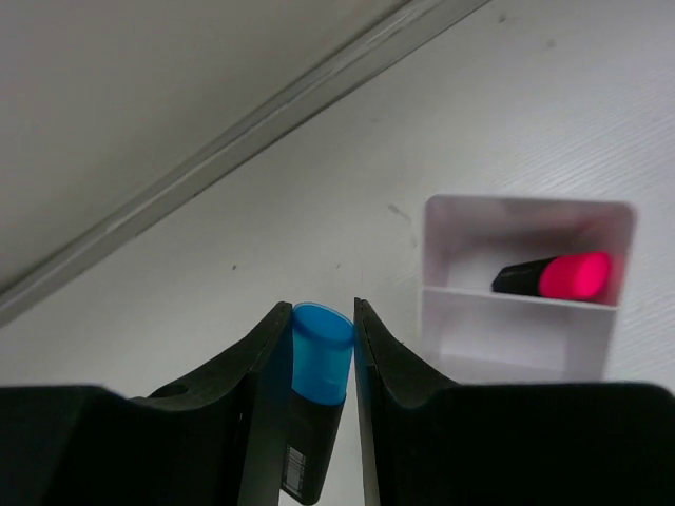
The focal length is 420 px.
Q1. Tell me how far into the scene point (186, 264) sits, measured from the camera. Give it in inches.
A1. About 16.6 in

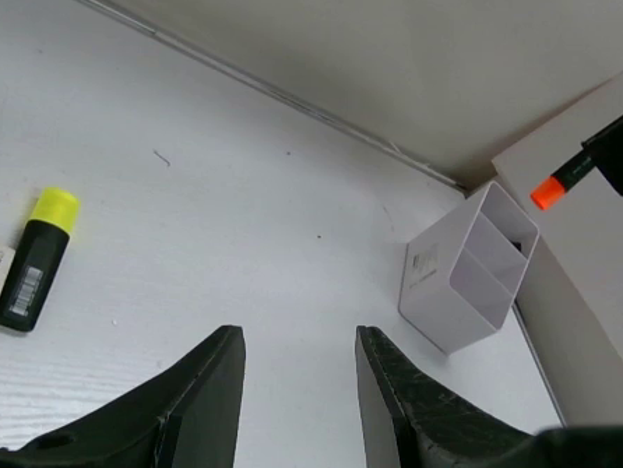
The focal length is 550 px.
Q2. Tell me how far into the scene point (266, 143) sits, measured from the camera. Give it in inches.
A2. About 24.4 in

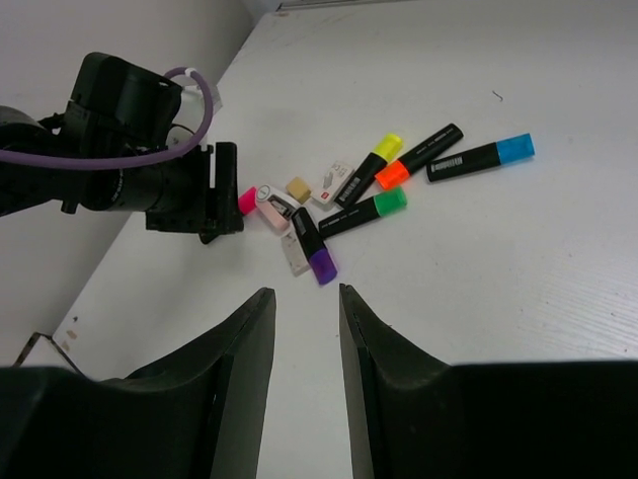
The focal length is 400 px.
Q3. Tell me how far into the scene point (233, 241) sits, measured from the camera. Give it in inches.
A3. About 21.2 in

